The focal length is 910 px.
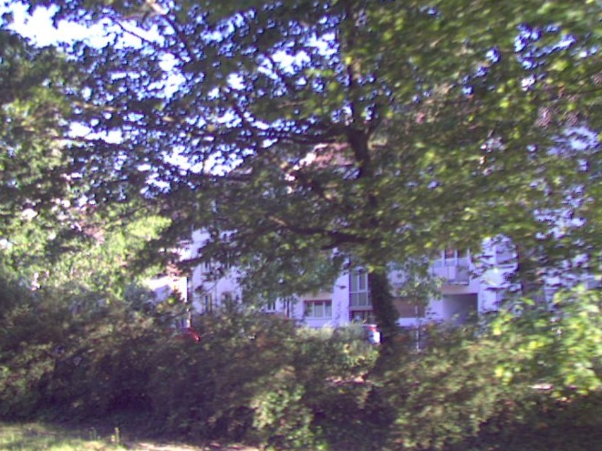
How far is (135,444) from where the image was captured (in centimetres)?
915

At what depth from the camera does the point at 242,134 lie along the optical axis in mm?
12034

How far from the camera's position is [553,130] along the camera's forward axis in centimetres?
1212

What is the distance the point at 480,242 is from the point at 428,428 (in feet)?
13.3

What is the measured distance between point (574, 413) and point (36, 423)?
20.1 feet

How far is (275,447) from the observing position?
880 cm

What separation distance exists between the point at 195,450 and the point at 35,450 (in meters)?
1.68

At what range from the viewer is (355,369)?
9932mm

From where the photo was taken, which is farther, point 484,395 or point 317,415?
point 317,415

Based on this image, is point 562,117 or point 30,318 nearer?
point 30,318

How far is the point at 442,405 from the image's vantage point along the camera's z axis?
28.4 ft

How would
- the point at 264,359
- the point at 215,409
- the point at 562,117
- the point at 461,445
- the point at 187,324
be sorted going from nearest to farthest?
the point at 461,445 < the point at 264,359 < the point at 215,409 < the point at 187,324 < the point at 562,117

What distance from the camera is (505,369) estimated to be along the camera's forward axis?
27.6ft

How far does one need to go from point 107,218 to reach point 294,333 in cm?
416

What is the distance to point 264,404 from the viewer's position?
921 centimetres

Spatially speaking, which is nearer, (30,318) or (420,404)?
(420,404)

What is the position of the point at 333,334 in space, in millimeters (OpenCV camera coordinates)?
(360, 1220, 10432)

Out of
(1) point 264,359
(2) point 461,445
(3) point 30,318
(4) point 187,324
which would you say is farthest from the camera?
(3) point 30,318

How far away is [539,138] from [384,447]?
5001 mm

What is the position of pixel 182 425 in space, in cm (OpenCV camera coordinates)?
(-135, 223, 1018)

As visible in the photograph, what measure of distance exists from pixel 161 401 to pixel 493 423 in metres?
4.11

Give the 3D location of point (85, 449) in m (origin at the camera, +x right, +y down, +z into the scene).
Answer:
(-2.17, 2.19, 8.83)

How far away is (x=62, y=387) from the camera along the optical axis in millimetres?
12020
